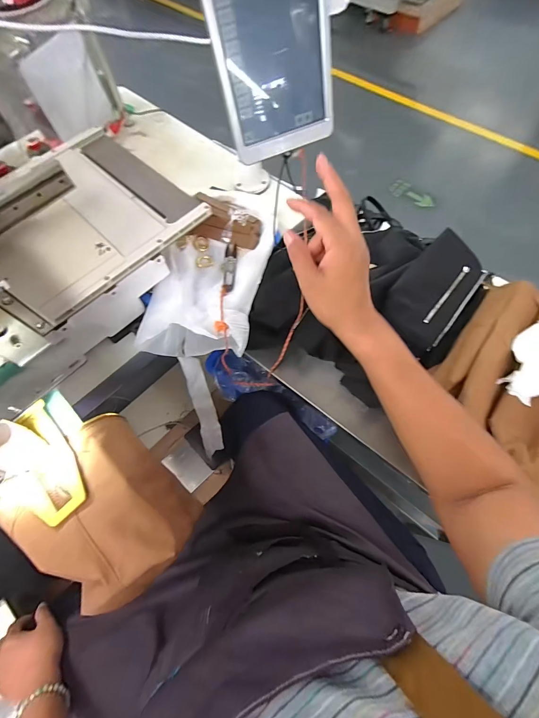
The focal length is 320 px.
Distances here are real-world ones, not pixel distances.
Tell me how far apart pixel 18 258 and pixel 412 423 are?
63.1 centimetres

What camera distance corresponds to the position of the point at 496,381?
474 mm

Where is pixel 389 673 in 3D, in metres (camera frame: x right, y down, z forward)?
(0.074, 0.194, 0.196)

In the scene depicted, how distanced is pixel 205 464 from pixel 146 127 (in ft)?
3.28

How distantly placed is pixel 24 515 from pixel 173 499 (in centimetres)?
16.1

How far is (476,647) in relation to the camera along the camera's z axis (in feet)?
0.60

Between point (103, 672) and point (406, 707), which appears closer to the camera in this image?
point (406, 707)

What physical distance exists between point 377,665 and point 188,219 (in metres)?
0.57

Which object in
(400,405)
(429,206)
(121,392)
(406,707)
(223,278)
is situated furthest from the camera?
(429,206)

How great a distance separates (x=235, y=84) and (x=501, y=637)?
58.0 centimetres

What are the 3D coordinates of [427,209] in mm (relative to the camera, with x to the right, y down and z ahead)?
(760, -716, 1536)

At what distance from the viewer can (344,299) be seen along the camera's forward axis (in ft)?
1.03

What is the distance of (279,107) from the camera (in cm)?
43.7

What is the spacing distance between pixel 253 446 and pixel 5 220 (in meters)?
0.54

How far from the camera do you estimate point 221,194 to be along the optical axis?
0.64m

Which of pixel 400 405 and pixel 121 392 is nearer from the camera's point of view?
pixel 400 405

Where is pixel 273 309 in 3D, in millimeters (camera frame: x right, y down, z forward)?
(8, -89, 585)

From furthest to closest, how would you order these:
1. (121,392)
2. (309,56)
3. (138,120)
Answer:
(121,392)
(138,120)
(309,56)

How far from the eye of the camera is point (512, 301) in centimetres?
50.2

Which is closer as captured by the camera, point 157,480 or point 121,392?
point 157,480

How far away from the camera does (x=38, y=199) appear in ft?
1.67

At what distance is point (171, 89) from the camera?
1297 millimetres

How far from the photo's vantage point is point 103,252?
0.50 metres
